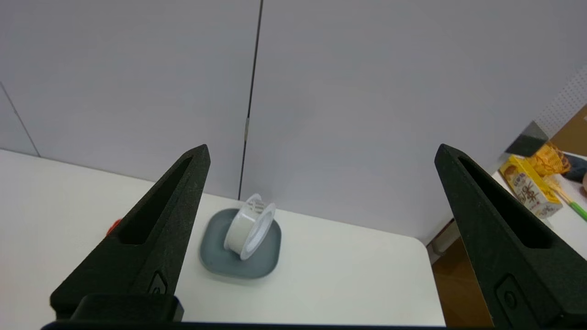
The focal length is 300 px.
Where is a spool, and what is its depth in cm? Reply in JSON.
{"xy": [248, 227], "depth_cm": 46.1}
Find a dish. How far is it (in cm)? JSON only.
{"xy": [220, 256], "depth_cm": 52.0}
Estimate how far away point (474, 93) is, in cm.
42.3
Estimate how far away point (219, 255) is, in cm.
52.2
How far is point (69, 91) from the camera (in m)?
0.488
